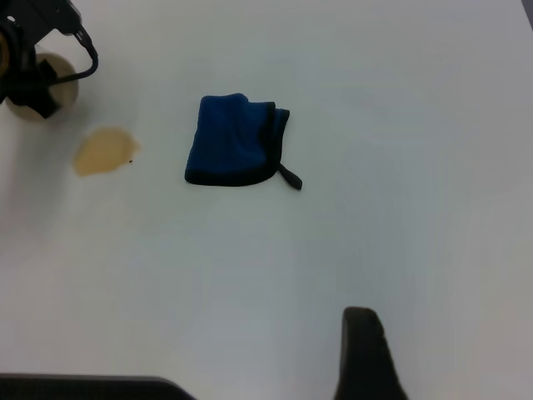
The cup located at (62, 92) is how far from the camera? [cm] 59.8 centimeters
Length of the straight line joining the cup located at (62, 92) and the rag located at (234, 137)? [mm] 208 millimeters
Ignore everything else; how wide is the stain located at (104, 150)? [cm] 7.6 centimeters
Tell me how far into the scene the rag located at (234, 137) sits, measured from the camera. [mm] 590 millimeters
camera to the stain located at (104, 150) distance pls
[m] 0.602 meters
